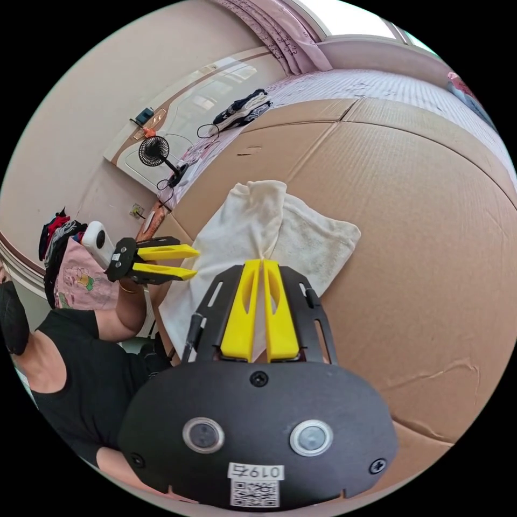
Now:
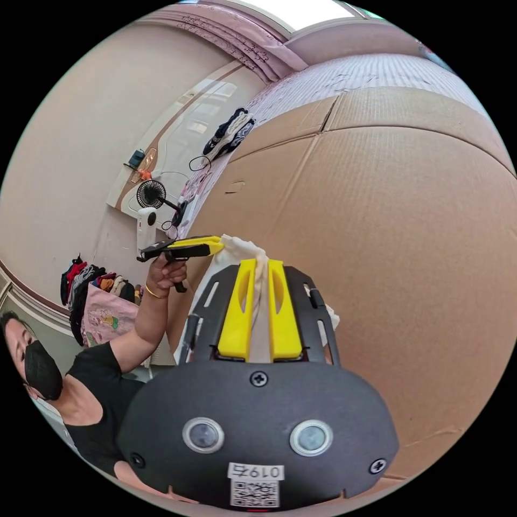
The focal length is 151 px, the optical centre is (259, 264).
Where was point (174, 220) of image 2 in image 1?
[171, 181]
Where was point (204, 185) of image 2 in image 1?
[209, 151]
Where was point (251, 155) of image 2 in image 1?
[268, 128]
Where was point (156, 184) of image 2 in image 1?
[162, 141]
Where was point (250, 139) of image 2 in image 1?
[266, 117]
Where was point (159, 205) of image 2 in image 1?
[158, 164]
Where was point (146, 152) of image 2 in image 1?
[156, 112]
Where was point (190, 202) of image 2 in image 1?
[191, 165]
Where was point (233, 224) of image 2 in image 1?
[246, 178]
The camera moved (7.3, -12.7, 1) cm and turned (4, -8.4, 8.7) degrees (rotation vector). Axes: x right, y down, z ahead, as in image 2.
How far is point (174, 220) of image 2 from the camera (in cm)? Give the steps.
Same point in image 1: (171, 181)
Lens distortion: too large to triangulate
Estimated depth: about 117.2 cm
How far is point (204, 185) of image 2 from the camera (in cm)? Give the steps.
Same point in image 1: (209, 151)
Lens distortion: too large to triangulate
Estimated depth: about 105.8 cm
